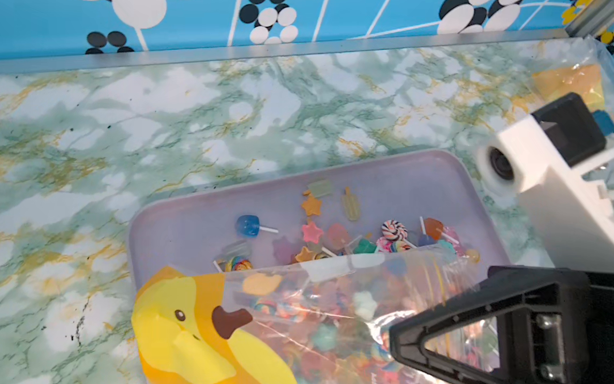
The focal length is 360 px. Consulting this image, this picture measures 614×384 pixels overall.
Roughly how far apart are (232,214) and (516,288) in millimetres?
248

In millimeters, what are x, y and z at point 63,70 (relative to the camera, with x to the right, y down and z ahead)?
(-267, -125, 377)

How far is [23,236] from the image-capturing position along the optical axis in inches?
11.54

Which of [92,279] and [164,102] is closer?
[92,279]

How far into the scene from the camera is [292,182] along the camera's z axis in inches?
15.21

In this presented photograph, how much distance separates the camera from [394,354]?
0.19 m

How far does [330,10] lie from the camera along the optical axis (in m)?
0.49

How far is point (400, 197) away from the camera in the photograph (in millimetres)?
420

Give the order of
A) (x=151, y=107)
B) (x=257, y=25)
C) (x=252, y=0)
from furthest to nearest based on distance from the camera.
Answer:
(x=257, y=25), (x=252, y=0), (x=151, y=107)

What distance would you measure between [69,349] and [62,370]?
1.5cm

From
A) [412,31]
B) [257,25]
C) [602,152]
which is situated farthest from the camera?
[412,31]

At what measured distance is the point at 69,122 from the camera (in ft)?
1.15

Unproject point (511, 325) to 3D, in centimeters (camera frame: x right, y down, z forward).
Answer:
(10.1, 6.4, 18.9)

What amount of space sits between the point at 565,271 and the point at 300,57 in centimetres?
37.6

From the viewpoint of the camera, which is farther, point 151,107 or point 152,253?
point 151,107

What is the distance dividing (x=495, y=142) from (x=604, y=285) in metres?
0.08

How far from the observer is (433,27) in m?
0.59

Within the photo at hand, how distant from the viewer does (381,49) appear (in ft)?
1.71

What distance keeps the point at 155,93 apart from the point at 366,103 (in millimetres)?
254

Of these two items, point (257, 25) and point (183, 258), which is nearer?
point (183, 258)

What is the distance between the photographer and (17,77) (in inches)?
13.90

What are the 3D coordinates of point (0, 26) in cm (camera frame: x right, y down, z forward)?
(-31.7, -16.0, 35.0)

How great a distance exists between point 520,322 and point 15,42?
1.658 ft
